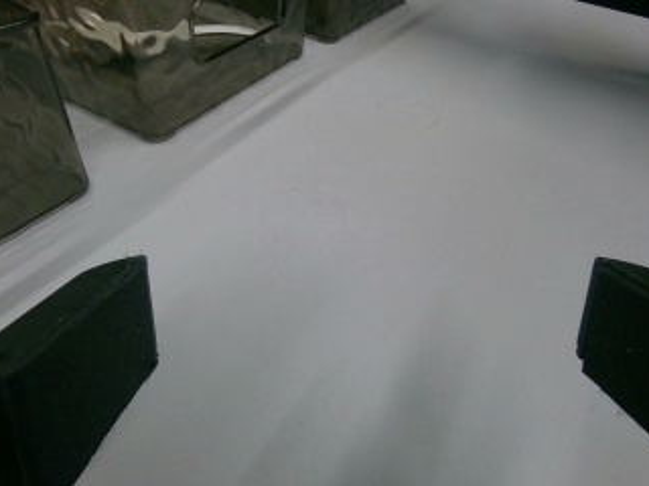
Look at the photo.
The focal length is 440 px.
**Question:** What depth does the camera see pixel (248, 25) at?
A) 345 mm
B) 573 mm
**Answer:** A

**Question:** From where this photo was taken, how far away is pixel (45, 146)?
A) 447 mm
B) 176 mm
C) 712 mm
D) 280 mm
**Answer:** B

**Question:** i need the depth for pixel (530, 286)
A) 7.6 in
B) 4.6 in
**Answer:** A

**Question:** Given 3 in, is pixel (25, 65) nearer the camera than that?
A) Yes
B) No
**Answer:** B

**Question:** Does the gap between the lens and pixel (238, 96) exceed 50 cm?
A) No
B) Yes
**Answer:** A

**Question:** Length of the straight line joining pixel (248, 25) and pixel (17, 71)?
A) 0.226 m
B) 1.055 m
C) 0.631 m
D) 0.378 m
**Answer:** A

